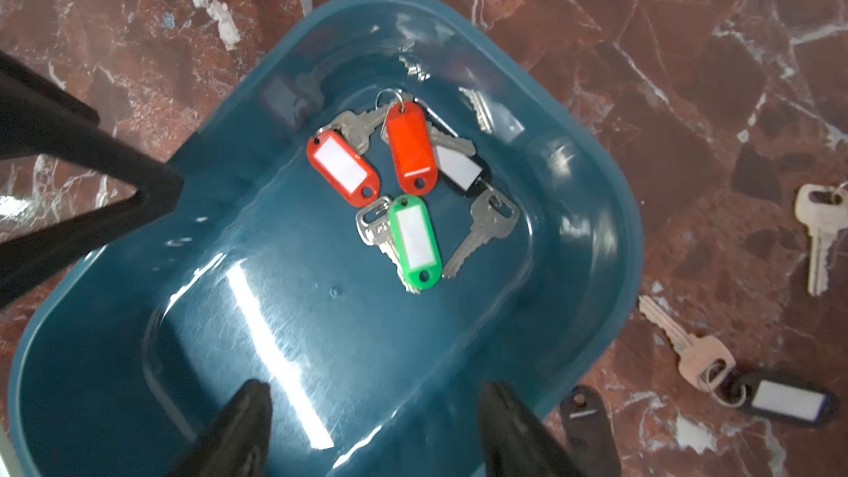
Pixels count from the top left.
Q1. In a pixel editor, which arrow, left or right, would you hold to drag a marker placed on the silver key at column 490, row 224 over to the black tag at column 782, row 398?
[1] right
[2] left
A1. 1

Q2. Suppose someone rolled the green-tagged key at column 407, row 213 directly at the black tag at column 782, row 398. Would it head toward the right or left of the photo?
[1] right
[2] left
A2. 1

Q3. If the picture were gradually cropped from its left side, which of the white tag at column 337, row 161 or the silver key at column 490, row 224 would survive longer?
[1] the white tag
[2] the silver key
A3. 2

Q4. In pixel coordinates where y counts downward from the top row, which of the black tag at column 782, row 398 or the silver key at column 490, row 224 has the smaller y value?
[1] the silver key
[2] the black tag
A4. 1

